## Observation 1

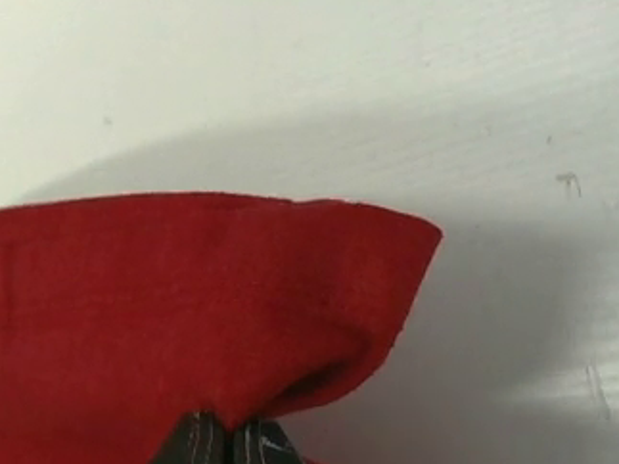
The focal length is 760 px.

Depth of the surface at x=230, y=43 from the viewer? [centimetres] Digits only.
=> 26.7
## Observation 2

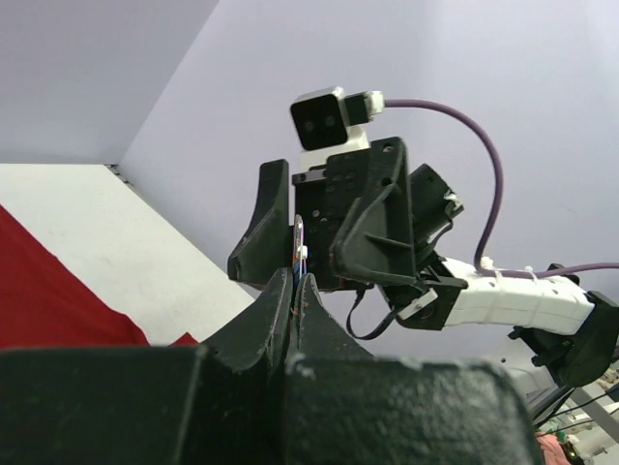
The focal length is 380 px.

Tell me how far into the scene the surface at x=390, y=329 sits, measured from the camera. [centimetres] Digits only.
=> 83.9
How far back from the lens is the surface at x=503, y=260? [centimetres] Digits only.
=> 75.5
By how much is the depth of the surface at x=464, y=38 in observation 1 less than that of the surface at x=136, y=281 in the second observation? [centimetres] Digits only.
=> 40.5
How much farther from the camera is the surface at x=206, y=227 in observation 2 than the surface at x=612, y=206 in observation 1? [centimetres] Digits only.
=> 71.6
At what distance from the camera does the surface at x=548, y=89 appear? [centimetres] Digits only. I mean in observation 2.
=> 68.0
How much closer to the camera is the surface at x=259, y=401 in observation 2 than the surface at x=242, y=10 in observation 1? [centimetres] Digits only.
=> 21.3
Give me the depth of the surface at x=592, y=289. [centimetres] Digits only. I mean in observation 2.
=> 72.2
